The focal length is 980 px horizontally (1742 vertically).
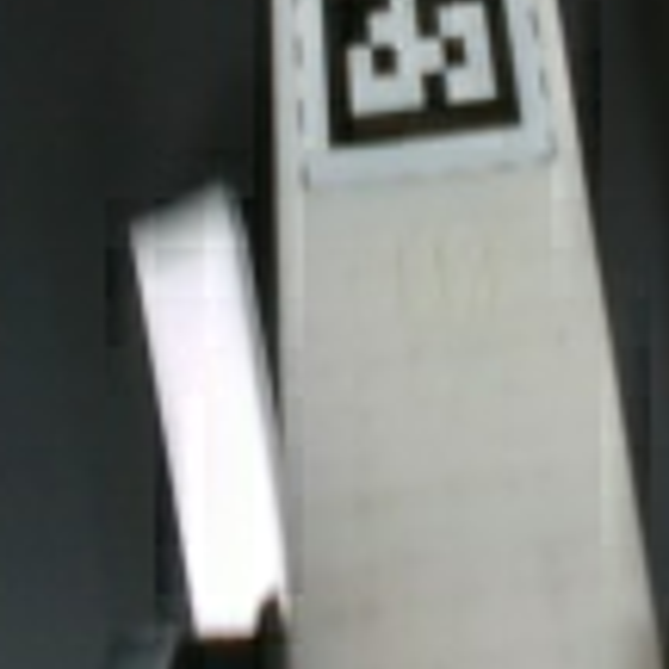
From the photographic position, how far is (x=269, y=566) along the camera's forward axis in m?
0.23

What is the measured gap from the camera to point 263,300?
9.89 inches

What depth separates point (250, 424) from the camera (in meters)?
0.23

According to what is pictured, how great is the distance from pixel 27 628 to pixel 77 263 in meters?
0.05

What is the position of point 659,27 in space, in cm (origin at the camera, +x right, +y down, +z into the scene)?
(8.5, -4.5, 24.7)

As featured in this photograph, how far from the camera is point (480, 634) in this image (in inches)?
3.44

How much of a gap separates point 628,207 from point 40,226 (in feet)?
0.49

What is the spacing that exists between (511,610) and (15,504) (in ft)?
0.63

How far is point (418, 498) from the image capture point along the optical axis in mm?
91

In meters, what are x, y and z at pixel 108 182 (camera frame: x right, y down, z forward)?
(-0.057, -0.022, 0.250)

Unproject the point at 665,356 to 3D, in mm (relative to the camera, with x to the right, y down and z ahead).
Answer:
(87, 3, 253)

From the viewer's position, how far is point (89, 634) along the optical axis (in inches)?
10.16

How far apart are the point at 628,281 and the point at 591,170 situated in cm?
1.9

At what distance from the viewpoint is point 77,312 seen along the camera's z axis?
0.25 meters

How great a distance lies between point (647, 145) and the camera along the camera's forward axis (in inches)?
9.81

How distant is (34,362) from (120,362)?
2.1cm

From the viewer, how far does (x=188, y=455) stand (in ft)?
0.74
